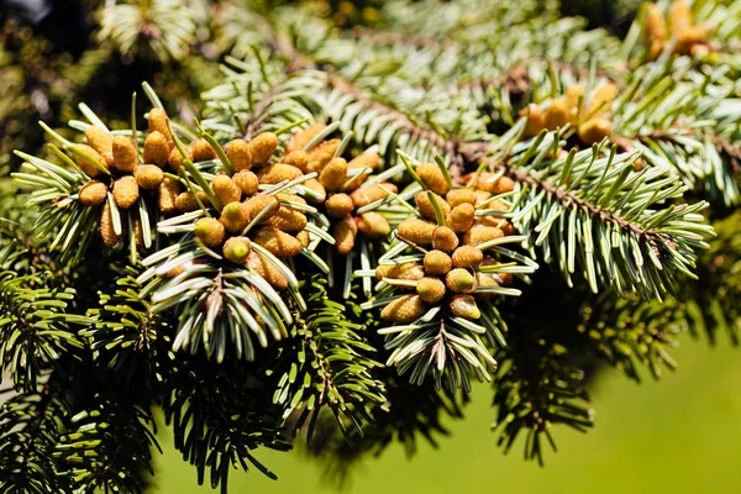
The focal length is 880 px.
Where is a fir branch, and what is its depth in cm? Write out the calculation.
Pixel: (604, 216)
Edges: (490, 159), (693, 263)
Apparent size = sqrt((693 - 490)**2 + (263 - 159)**2) = 228 px
Actual size ~ 7.2 cm
Depth = focal length * actual size / apparent size = 880 * 7.2 / 228 = 27.8 cm
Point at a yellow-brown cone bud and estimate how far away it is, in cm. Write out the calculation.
Pixel: (400, 272)
Edges: (376, 271), (424, 272)
Apparent size = sqrt((424 - 376)**2 + (272 - 271)**2) = 48 px
Actual size ~ 1.5 cm
Depth = focal length * actual size / apparent size = 880 * 1.5 / 48 = 27.5 cm
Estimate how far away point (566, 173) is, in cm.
28.2
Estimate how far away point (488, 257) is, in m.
0.28
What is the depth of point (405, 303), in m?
0.26
